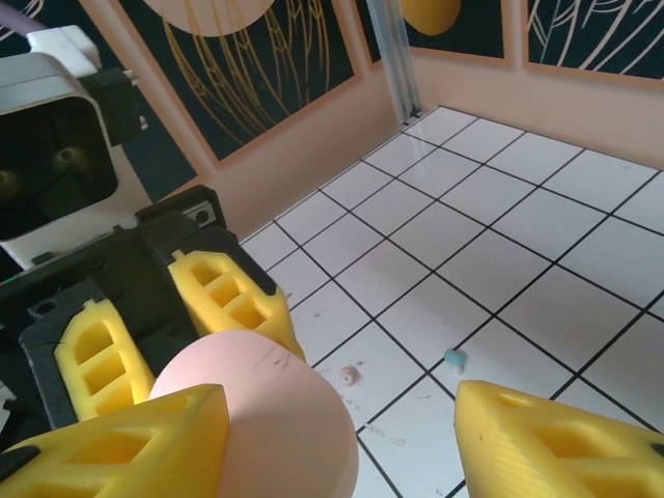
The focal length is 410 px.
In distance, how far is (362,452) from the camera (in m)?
0.405

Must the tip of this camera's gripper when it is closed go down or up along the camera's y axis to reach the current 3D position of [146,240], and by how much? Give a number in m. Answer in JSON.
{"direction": "up", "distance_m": 0.039}

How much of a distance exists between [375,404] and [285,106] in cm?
53.7

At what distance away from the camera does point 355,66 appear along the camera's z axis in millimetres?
773

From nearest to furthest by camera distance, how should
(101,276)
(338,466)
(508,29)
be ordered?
(338,466), (101,276), (508,29)

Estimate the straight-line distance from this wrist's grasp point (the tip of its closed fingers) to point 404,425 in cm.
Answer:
35.3

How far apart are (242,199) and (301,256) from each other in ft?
0.670

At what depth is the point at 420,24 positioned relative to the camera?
71.7 cm

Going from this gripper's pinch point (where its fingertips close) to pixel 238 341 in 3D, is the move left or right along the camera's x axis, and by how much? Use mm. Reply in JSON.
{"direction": "left", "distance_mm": 28}

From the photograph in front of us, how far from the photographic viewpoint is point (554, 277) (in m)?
0.464

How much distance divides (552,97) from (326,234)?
390 mm

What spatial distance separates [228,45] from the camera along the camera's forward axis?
642 mm

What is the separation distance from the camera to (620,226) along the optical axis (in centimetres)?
48.0

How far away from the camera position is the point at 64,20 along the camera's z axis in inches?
20.68

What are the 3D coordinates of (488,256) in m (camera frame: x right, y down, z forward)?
(0.198, 0.004, 0.518)

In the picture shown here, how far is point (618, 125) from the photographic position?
1.752ft

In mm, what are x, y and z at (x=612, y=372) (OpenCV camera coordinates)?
(261, 111, 377)

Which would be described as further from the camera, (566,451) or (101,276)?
(101,276)

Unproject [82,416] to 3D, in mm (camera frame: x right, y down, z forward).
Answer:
(-66, 43, 108)

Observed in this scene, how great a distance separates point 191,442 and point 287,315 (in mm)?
66

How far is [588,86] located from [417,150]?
0.887ft

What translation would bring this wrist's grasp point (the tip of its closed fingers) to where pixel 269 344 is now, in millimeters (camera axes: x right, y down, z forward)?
(-19, -9, 19)

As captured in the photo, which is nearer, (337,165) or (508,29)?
(508,29)

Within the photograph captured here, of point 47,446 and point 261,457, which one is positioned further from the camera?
point 261,457

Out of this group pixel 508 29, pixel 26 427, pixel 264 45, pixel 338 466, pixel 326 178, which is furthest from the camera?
pixel 326 178

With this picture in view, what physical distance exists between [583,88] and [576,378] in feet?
1.280

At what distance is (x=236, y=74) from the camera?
0.667 meters
